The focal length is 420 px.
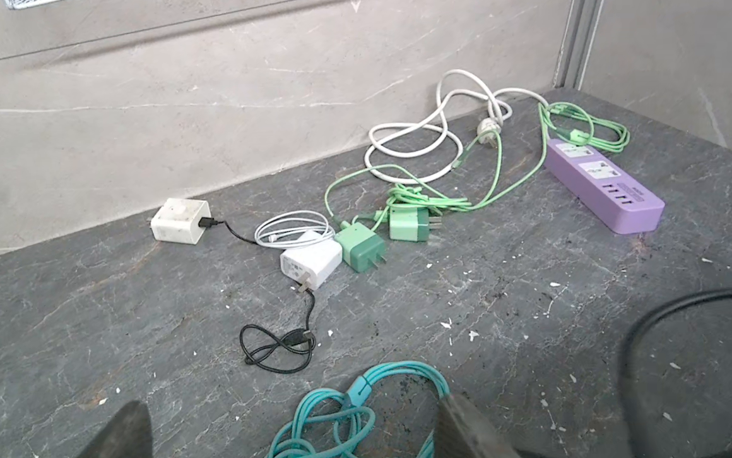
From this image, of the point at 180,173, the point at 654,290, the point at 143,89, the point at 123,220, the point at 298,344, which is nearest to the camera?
the point at 298,344

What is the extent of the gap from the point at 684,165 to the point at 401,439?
1.777 ft

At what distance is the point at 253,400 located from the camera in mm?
372

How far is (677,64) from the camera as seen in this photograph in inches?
29.16

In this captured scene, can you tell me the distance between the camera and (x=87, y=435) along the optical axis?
0.34 metres

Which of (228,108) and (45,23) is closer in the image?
(45,23)

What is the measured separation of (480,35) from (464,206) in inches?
13.15

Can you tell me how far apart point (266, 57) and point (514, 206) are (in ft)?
1.25

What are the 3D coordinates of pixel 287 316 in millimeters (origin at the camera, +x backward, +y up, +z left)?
(-439, -82, 84)

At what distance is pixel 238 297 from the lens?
1.494ft

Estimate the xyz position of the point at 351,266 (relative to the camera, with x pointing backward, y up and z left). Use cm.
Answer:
(-48.7, -3.8, 2.0)

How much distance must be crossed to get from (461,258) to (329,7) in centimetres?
36.7

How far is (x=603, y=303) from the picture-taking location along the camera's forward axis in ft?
1.52

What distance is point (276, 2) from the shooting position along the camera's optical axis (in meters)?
0.54

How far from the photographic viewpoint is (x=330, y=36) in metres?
0.60

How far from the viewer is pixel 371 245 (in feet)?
1.58

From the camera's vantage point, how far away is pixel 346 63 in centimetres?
63.9

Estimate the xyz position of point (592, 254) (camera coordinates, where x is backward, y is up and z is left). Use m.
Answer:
(-0.514, -0.022, -0.239)

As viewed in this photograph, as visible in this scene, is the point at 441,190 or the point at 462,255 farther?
the point at 441,190

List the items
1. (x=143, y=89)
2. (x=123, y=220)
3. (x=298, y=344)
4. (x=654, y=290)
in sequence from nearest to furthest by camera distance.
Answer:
(x=298, y=344)
(x=654, y=290)
(x=143, y=89)
(x=123, y=220)

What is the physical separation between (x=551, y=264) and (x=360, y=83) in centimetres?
36.5

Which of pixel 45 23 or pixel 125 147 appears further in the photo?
pixel 125 147

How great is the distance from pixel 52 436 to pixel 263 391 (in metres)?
0.18
